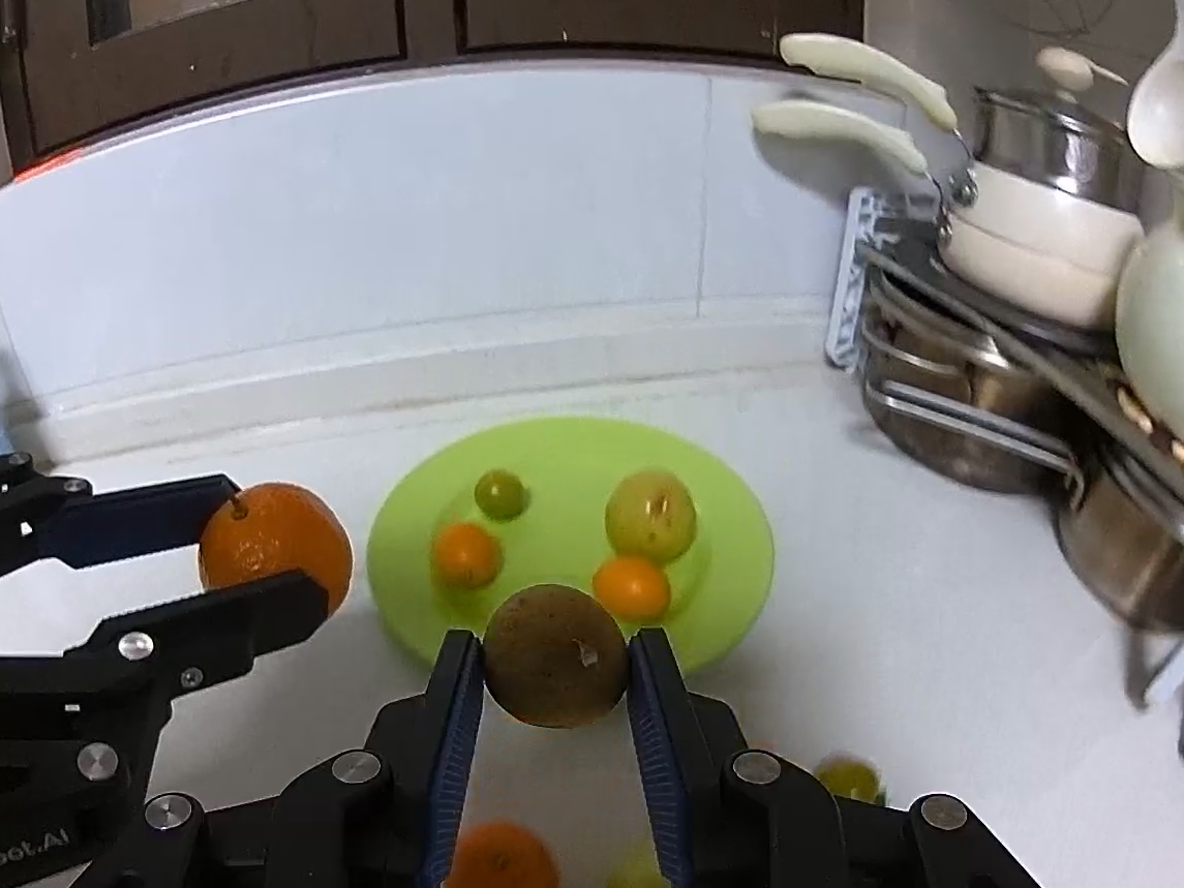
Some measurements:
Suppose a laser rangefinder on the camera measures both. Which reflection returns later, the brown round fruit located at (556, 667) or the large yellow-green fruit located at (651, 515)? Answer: The large yellow-green fruit
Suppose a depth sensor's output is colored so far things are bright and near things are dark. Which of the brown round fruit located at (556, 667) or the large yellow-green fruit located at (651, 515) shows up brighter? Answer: The large yellow-green fruit
